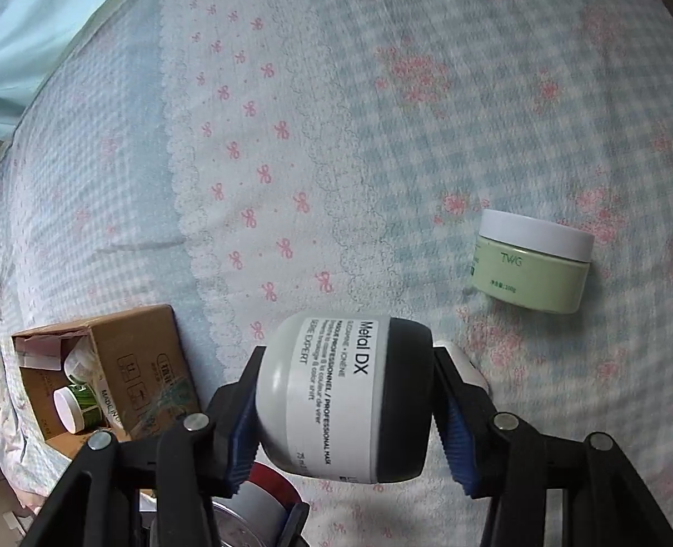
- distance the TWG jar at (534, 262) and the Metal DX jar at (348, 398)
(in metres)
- Straight line: 0.118 m.
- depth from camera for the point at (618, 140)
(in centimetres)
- Roughly 15.9 cm from the viewpoint.
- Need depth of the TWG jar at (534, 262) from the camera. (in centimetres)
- 14.3 cm or so.
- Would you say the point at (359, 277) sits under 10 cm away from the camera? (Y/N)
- N
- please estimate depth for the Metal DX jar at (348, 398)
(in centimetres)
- It's about 7.8 cm away.
